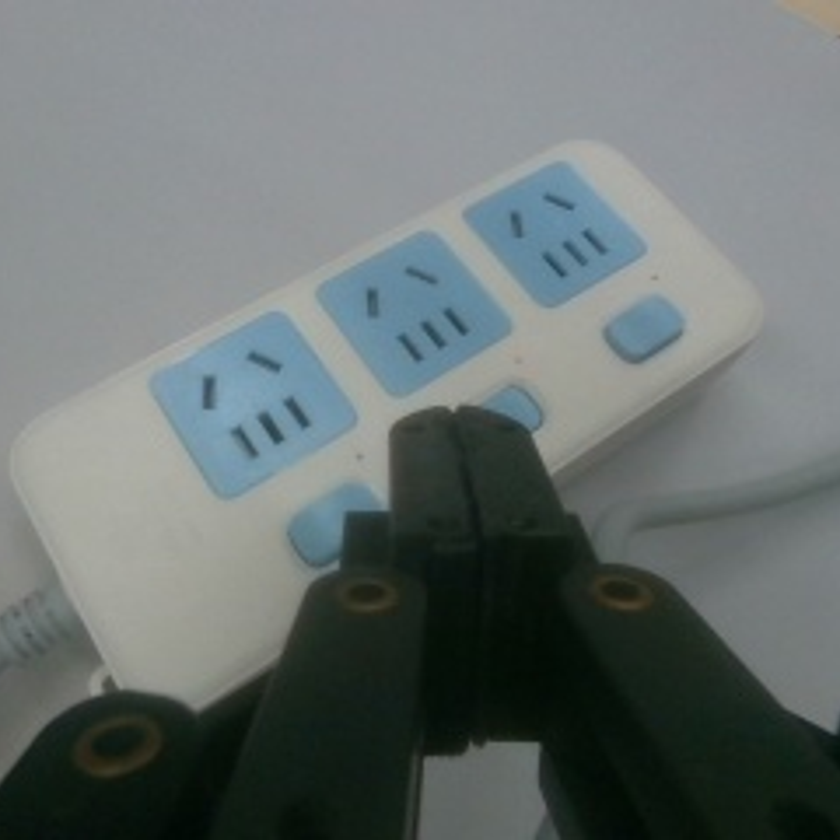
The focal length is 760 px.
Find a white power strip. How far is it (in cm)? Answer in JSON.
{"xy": [547, 306], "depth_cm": 17.7}
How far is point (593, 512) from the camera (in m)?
0.188
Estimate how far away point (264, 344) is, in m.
0.169
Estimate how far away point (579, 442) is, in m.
0.164
